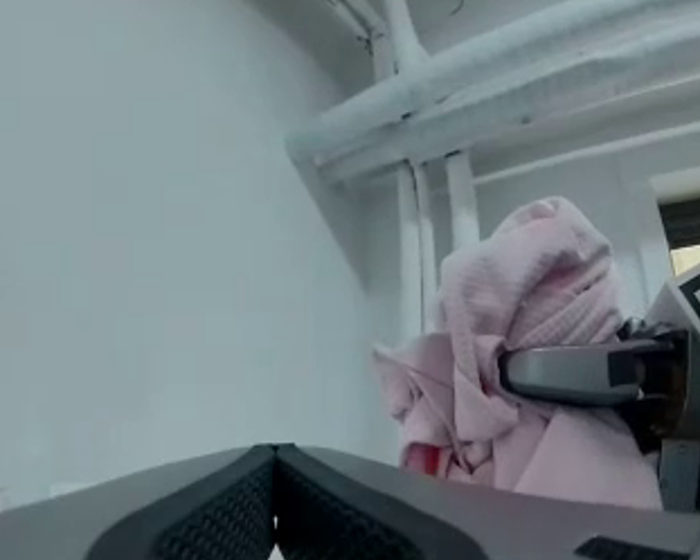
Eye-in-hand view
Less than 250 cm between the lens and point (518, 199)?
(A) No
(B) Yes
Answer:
(B) Yes
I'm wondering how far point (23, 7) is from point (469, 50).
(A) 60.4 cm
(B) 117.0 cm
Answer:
(B) 117.0 cm
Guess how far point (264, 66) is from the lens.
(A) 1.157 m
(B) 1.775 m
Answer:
(A) 1.157 m
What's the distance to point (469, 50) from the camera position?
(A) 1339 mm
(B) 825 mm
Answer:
(B) 825 mm
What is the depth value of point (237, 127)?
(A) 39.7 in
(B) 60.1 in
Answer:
(A) 39.7 in
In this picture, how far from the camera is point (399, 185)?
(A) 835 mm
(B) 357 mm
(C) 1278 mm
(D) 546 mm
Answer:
(C) 1278 mm
